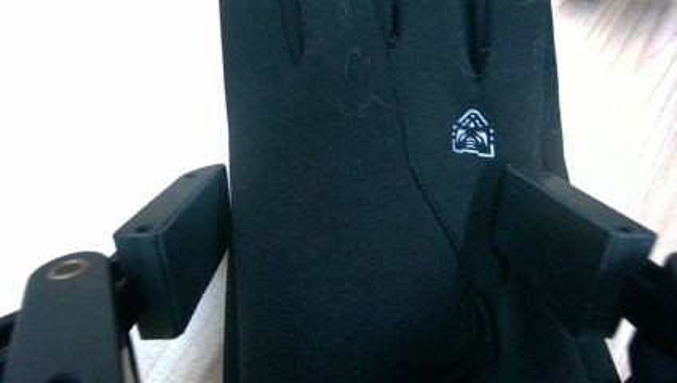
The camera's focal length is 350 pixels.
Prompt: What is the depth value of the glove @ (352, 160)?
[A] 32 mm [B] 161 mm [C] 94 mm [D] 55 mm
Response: [C]

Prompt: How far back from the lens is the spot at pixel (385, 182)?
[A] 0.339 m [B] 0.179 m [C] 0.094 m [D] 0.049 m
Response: [C]

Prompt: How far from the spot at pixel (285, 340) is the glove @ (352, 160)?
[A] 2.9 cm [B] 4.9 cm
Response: [B]

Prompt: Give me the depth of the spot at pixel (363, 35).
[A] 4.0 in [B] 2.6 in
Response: [A]

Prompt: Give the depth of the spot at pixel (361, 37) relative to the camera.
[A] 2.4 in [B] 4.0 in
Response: [B]

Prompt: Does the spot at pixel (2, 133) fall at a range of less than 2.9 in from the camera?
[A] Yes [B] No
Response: [B]

